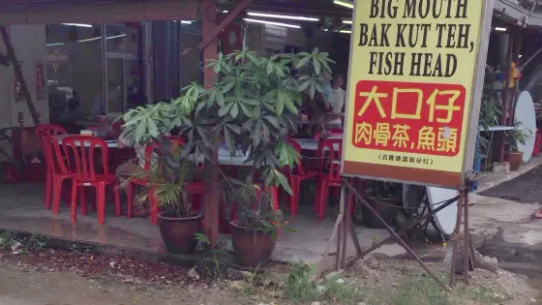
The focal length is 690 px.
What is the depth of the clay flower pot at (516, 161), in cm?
1357.8
